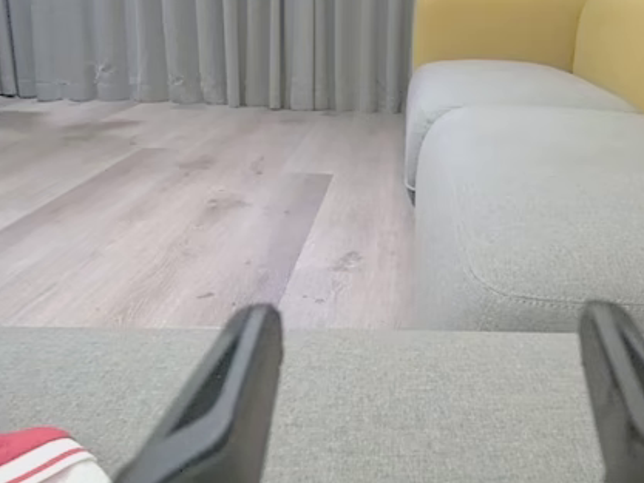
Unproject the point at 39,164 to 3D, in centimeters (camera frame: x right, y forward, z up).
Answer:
(-89.0, 255.3, 24.5)

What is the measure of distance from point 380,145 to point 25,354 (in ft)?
8.44

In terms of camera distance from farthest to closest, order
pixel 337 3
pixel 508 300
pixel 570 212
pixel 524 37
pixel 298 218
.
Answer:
pixel 337 3 → pixel 524 37 → pixel 298 218 → pixel 570 212 → pixel 508 300

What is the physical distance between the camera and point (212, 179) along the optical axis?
2397 mm

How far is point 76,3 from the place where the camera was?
3.77 m

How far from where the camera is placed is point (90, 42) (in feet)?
12.55

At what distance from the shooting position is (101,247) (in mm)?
1793

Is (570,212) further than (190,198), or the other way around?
(190,198)

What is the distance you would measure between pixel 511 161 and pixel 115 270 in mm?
939

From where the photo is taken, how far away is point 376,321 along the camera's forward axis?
4.612 feet

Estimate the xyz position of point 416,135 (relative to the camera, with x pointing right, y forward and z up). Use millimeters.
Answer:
(246, 1948, 276)

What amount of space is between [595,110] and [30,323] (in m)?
1.19

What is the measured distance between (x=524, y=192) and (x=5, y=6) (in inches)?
139.16

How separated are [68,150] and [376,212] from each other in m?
1.27

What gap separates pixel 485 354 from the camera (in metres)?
0.45

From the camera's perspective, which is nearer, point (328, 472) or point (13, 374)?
point (328, 472)

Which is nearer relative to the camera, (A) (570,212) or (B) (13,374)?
(B) (13,374)

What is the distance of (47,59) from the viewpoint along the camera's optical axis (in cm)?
385.7

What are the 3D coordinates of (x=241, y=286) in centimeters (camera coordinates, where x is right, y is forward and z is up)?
(-15.9, 157.2, -9.2)

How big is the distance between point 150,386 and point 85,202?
1.81 meters

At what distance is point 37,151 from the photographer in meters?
2.73

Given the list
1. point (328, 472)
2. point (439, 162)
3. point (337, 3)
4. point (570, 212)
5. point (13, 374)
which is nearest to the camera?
point (328, 472)

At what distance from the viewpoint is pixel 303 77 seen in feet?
12.36
